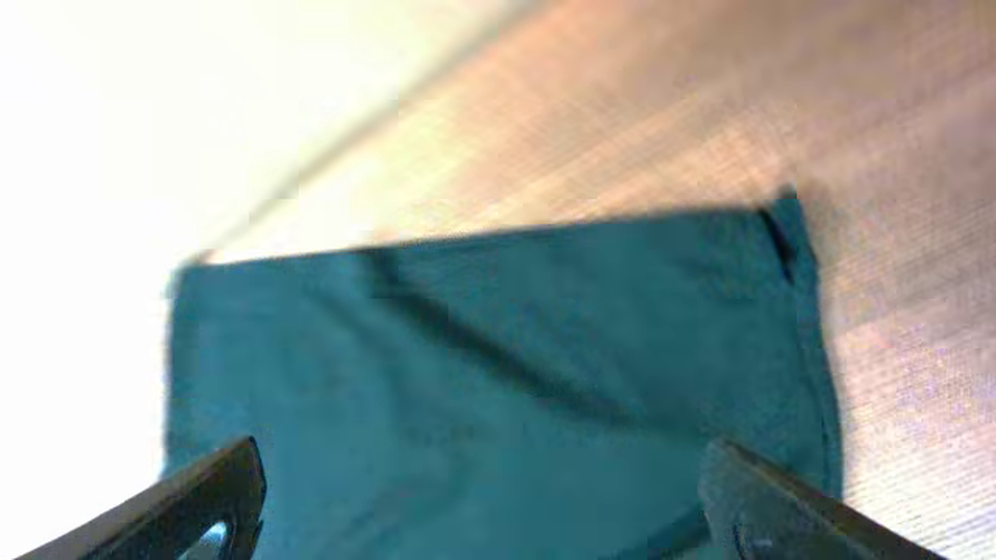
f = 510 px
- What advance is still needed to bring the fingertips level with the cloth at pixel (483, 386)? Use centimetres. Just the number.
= 15.6
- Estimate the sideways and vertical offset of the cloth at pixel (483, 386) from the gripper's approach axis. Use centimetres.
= left: 0.7, down: 9.8
